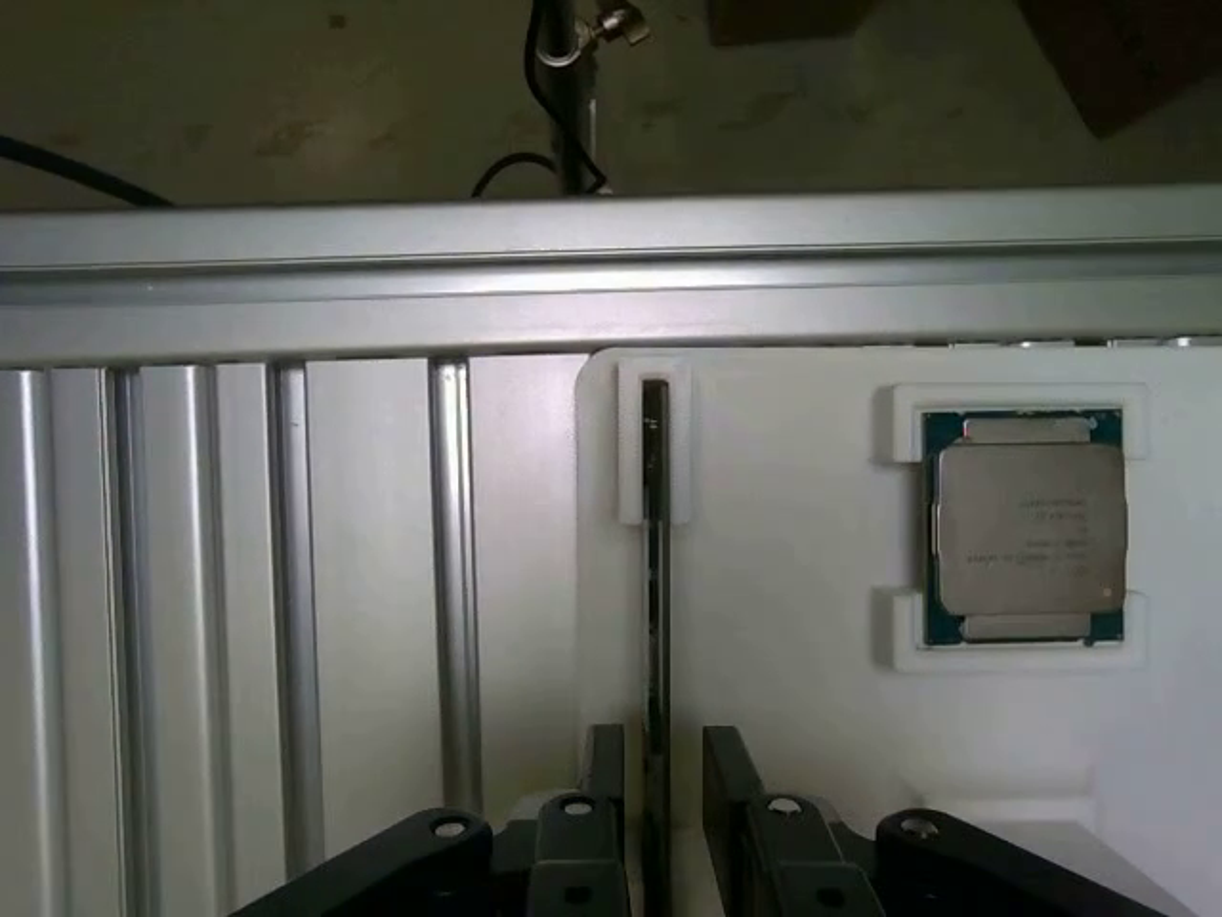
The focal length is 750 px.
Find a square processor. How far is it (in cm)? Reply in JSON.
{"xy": [1026, 532], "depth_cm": 16.4}
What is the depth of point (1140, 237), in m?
0.186
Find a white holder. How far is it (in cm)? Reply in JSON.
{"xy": [821, 767], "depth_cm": 17.6}
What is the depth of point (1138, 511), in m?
0.177
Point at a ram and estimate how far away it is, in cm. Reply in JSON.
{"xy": [657, 553], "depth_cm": 16.1}
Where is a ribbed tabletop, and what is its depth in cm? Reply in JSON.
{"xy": [231, 614], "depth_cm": 18.4}
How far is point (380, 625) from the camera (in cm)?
18.5
